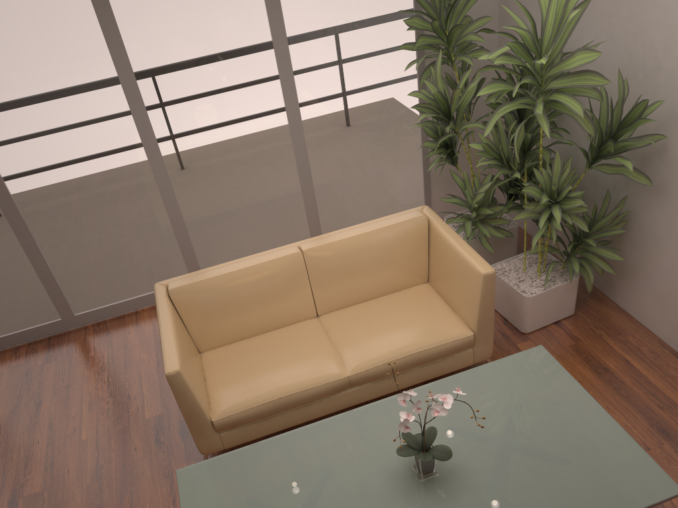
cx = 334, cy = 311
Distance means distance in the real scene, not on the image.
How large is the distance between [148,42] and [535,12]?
8.21 ft

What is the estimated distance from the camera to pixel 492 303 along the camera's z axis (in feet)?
10.6

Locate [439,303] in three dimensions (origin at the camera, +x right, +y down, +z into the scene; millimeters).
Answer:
(639, -41, 3548)

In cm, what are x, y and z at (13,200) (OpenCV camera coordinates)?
(-215, -74, 392)

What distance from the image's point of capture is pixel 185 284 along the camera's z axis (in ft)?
10.9

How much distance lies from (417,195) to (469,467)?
2944mm

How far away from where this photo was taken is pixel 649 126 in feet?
10.5

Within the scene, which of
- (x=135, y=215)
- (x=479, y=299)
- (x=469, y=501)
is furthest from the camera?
(x=135, y=215)

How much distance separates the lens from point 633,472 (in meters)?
2.30

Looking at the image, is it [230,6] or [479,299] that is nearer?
[479,299]

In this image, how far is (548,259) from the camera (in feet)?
12.9

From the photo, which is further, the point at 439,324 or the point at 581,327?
the point at 581,327

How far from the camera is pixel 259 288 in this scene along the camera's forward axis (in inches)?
134

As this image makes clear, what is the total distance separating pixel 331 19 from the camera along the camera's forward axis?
3.90 m

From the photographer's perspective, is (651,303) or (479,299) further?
(651,303)

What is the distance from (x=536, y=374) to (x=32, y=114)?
11.0 ft

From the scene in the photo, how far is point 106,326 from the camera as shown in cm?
456

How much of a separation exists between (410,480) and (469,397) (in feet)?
1.75

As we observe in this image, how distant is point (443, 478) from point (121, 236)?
9.93ft

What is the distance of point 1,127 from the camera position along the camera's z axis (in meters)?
3.66

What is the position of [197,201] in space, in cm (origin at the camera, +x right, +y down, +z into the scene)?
(-101, -81, 432)

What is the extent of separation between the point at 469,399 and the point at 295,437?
83 centimetres

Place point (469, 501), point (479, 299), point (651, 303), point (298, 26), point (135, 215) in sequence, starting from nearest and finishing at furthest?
1. point (469, 501)
2. point (479, 299)
3. point (651, 303)
4. point (298, 26)
5. point (135, 215)
